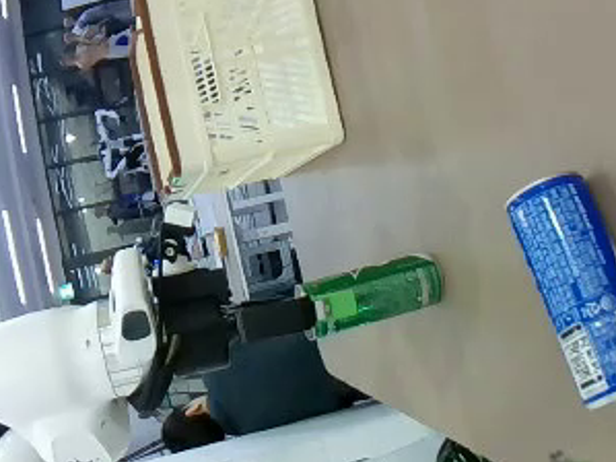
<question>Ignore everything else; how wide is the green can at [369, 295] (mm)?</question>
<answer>Looks like 49 mm.</answer>
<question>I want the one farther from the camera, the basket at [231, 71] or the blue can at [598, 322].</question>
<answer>The basket is more distant.</answer>
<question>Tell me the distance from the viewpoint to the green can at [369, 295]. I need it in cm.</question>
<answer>Somewhere near 66.6 cm.</answer>
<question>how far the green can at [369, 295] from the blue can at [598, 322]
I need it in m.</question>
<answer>roughly 0.297 m</answer>
